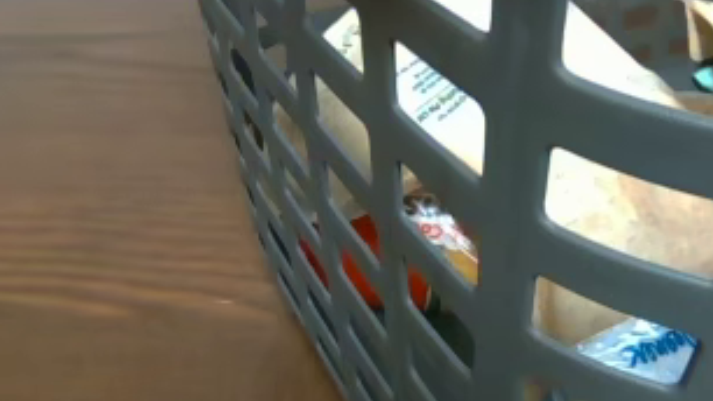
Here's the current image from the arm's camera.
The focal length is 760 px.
### Is the basket wall seen at <609, 101> in excess of 4 centimetres from the lens? Answer yes or no.
Yes.

### I'm checking: the spot at pixel <504, 180> further than 20 centimetres from the camera? Answer yes or no.
No.

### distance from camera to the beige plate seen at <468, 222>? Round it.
I don't see any beige plate in this image.

